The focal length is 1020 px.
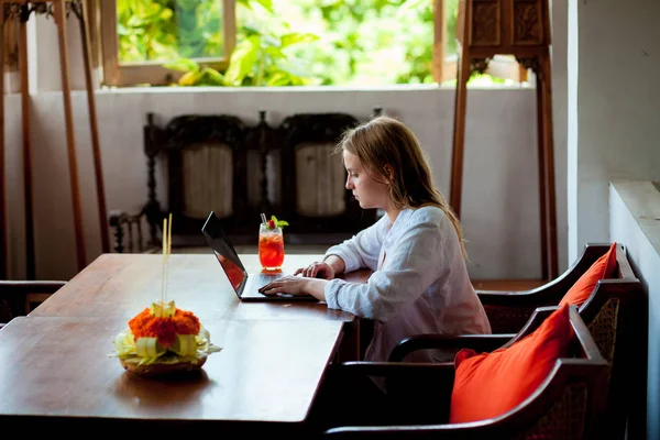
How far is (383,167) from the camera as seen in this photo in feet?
8.87

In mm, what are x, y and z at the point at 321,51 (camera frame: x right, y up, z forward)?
(-63, 1281, 7754)

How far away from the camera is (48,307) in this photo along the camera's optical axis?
264 centimetres

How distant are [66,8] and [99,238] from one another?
1257 millimetres

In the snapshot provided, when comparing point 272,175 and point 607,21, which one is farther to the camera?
point 272,175

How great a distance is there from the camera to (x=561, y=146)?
527cm

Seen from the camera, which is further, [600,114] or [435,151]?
[435,151]

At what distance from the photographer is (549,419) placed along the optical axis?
177 cm

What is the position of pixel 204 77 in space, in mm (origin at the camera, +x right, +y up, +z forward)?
(-712, 805, 5773)

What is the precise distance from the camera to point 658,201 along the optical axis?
303cm

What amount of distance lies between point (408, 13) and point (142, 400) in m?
6.09

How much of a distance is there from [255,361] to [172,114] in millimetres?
3525

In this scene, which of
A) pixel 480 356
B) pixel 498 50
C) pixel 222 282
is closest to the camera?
pixel 480 356

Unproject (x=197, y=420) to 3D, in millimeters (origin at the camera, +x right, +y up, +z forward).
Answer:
(-228, -345, 1757)

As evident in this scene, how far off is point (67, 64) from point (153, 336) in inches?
126

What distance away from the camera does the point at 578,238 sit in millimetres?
3688

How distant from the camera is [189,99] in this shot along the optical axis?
5.44 metres

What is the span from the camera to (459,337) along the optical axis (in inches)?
99.4

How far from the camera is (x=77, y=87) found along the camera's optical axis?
5.66 meters

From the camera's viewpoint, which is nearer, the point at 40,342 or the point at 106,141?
the point at 40,342

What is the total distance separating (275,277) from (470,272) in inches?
109

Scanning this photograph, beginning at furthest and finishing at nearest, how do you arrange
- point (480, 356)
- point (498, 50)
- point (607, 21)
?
point (498, 50), point (607, 21), point (480, 356)

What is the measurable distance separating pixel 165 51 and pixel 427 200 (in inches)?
136
